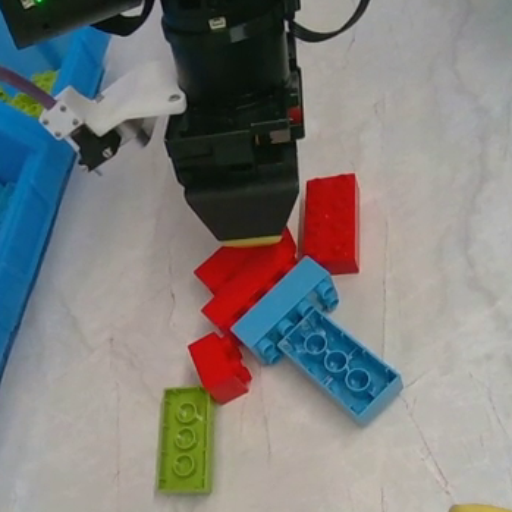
Once the image is turned upside down by a half-turn rotation, is the light blue brick at (305, 288) on the right or left of the green lego at (185, 448)?
[1] left
[2] right
[1] left
In OpenGL-style texture coordinates with v = 0 at the bottom of the image, which has the greater v, the light blue brick at (305, 288) or the green lego at (185, 448)?
[1] the light blue brick
[2] the green lego
[1] the light blue brick
As a shutter curtain closes across the frame starting from the right, which is hidden last, the light blue brick at (305, 288) or the green lego at (185, 448)?
[1] the green lego
[2] the light blue brick
[1] the green lego
